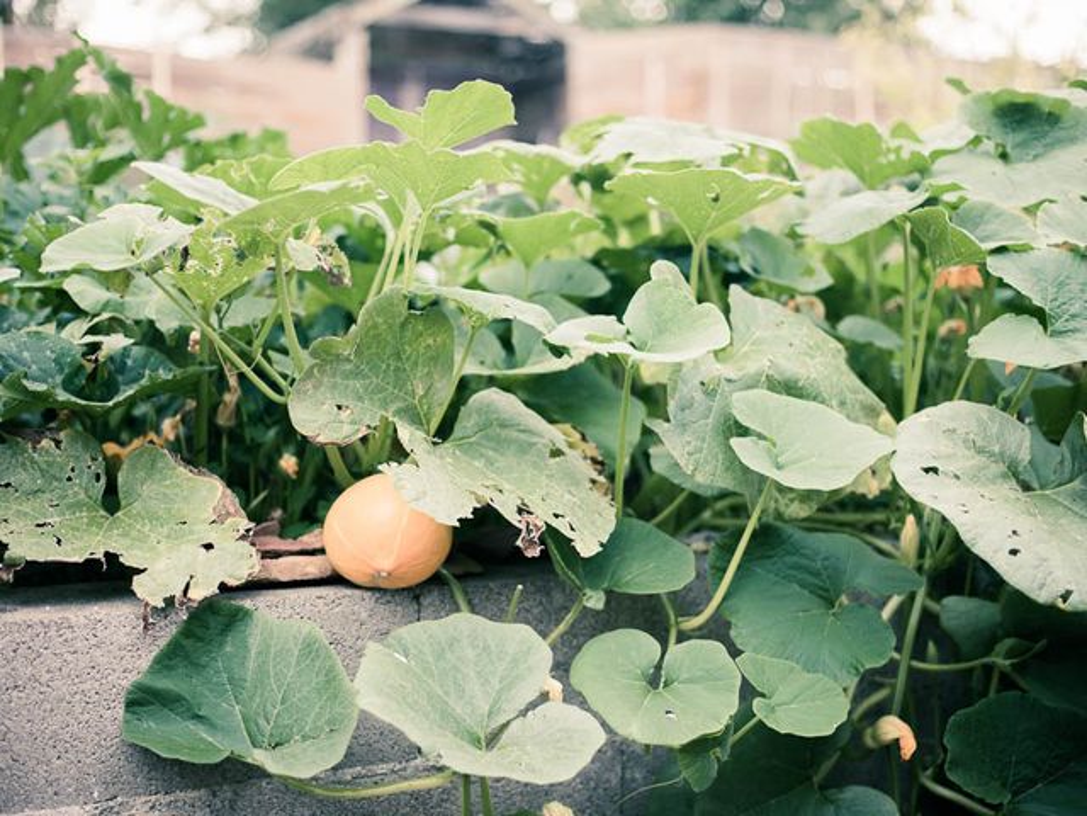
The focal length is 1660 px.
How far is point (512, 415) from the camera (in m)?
1.81
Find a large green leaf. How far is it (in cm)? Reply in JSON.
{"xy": [476, 699], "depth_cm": 159.8}
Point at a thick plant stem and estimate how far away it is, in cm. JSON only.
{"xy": [907, 317], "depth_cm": 205.4}
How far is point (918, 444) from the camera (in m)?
1.73
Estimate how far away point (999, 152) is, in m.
2.09
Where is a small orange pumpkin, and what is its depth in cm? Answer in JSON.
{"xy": [382, 536], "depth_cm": 173.9}
